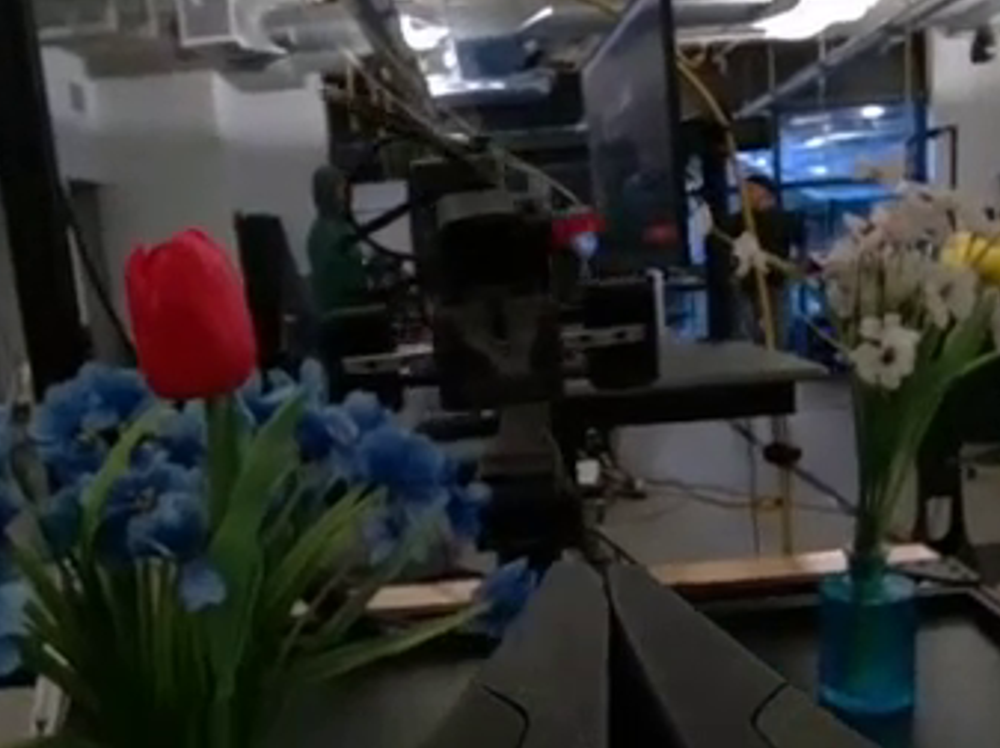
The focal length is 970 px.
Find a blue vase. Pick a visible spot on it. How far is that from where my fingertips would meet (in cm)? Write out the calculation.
Where the fingertips would meet: at (606, 602), depth ≈ 10.9 cm
Blue vase: at (870, 624), depth ≈ 63.8 cm
Forward = object depth − fingertip depth = 63.8 − 10.9 = 52.9 cm
Right of the fingertips ≈ 22.6 cm
Down from the fingertips ≈ 10.5 cm
Straight-line distance = √(forward² + right² + down²) = √(52.9² + 22.6² + 10.5²) = 58.5 cm
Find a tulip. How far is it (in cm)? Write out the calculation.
Location: (197, 357)
Opposite edges: (174, 239), (205, 396)
Size in the image = √((205 − 174)² + (396 − 239)²) = 160 px
Physical size ≈ 4.3 cm
Depth = focal length × physical size / size in the image = 970 × 4.3 / 160 = 26.1 cm
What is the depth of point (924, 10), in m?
5.321
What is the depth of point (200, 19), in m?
5.305
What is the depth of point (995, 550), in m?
3.353
